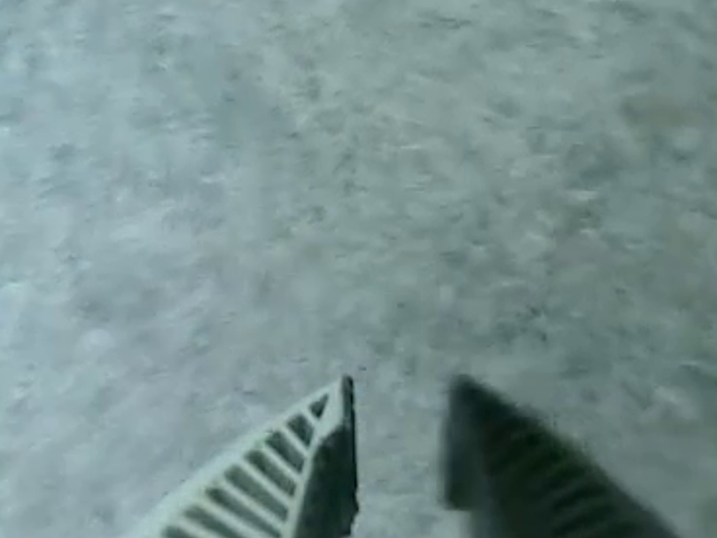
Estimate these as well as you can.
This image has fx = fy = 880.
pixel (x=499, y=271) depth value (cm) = 22
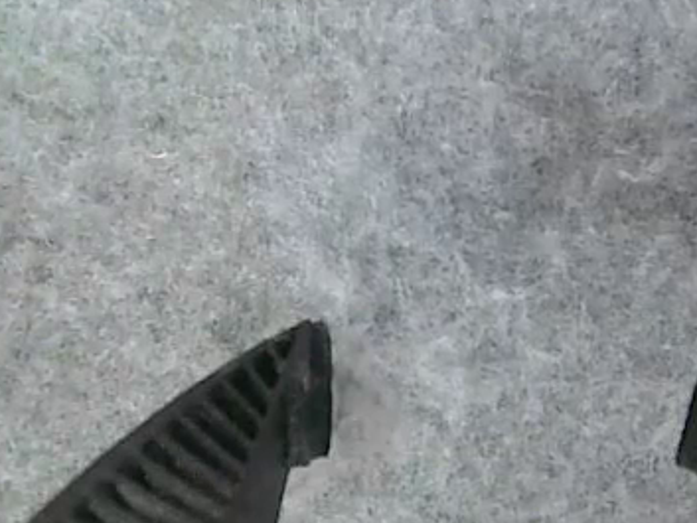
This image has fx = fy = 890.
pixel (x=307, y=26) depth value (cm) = 18
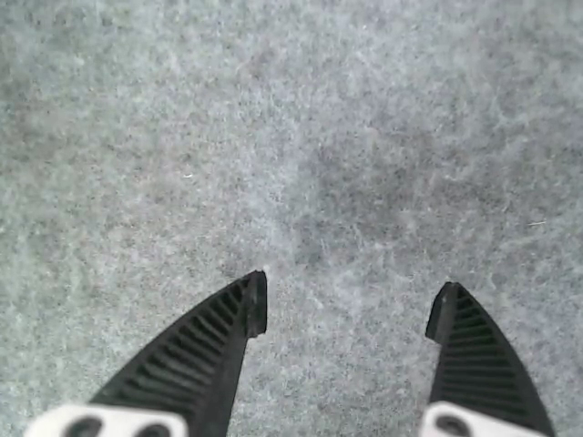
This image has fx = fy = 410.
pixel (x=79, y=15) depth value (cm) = 15
